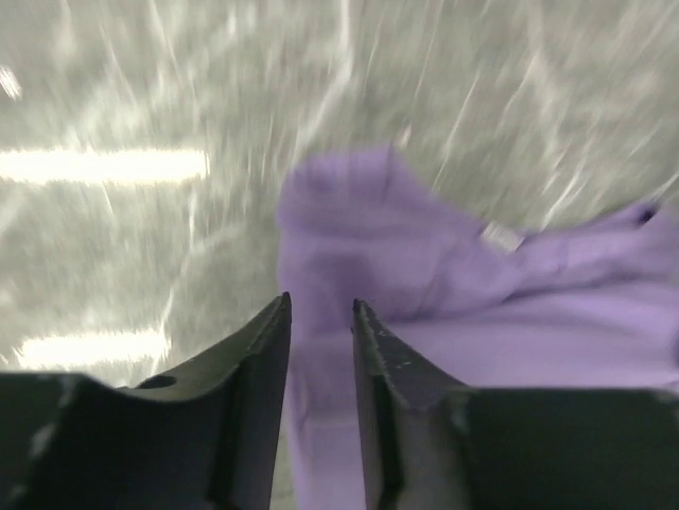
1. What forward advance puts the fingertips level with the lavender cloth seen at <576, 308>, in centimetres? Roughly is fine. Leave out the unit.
4
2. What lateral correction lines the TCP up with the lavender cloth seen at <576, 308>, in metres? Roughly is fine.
right by 0.13
